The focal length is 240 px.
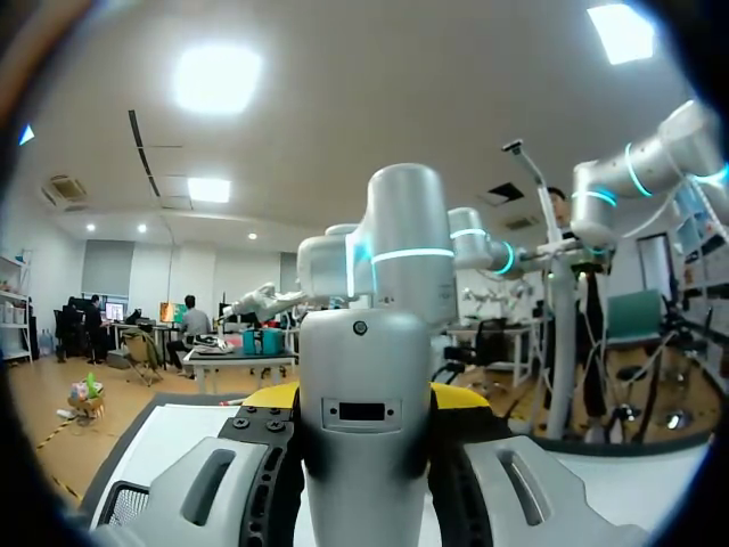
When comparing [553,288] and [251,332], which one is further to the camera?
[251,332]

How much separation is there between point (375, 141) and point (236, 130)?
1366 millimetres

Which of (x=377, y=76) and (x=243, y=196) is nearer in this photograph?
(x=377, y=76)

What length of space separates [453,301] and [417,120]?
2.116 metres

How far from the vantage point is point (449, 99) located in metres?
1.467

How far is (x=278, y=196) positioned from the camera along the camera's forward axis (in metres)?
3.058

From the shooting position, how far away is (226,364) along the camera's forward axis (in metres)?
1.179

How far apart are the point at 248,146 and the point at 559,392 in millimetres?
3001

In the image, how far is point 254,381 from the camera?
9.777ft

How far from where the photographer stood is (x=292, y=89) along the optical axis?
134.7 cm

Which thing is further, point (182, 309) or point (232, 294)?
point (232, 294)

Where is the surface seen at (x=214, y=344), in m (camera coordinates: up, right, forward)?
(-0.421, -1.047, 1.342)

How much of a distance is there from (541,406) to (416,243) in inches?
92.33

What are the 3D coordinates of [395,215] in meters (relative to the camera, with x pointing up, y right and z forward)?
(0.072, 0.028, 0.254)

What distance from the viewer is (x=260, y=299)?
152.0 cm

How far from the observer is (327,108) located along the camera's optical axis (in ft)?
5.307

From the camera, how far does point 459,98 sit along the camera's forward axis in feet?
4.710
